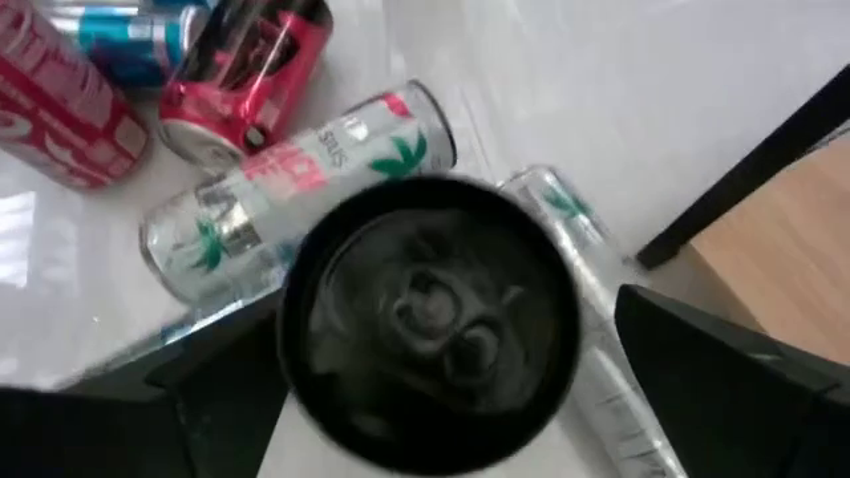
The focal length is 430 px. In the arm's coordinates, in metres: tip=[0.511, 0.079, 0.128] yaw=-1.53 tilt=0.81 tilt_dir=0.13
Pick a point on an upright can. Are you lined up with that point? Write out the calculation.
Upright can: at (428, 312)
Spot straight below the gripper: (463, 312)
Error right in the picture ≈ -0.007 m
Error up in the picture ≈ -0.006 m
Picture right, in the arm's axes = (cos(yaw), sin(yaw)) = (cos(-1.53), sin(-1.53)) = (0.041, -0.999)
Picture up, in the arm's axes = (-sin(yaw), cos(yaw)) = (0.999, 0.041)
Move = error right × picture right + error up × picture up = -0.007 × (0.041, -0.999) + (-0.006) × (0.999, 0.041) = (-0.006, 0.007) m
Target = tip + move = (0.511, 0.079) + (-0.006, 0.007) = (0.505, 0.086) m
Length of the move = √((-0.006)² + 0.007²) = 0.009 m
Lined up (within 0.02 m)? 0.009 < 0.02, so yes
